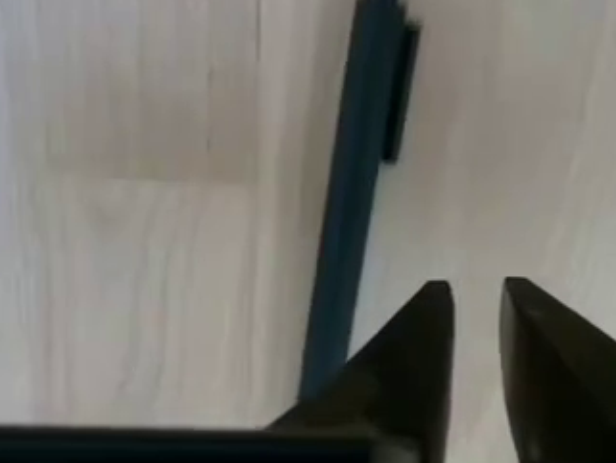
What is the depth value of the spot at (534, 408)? around 0.08 meters
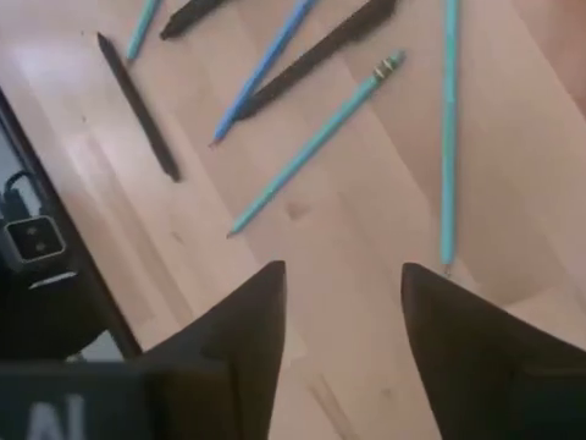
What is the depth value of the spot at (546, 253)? around 0.22 meters
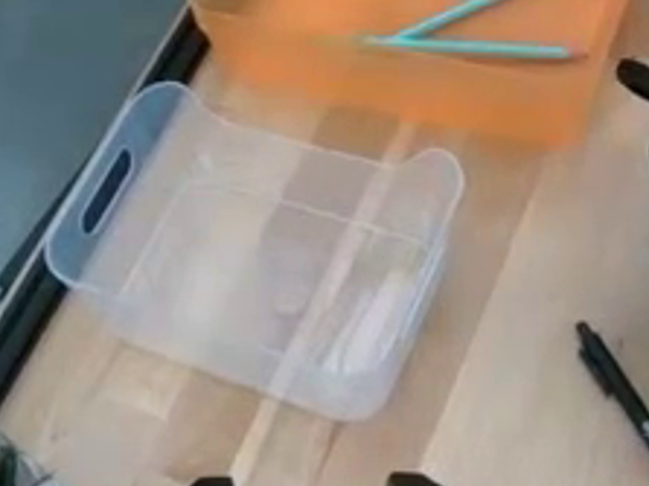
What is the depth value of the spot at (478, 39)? around 0.65 meters
